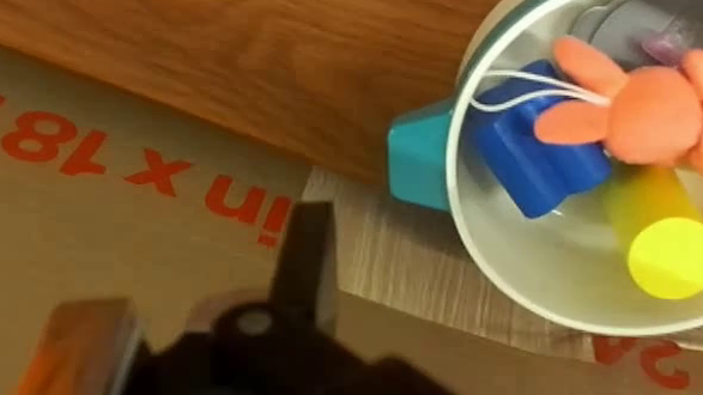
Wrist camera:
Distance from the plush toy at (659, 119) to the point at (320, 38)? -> 129 mm
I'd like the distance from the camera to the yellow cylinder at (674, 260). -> 273 mm
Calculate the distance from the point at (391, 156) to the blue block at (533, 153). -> 49 mm
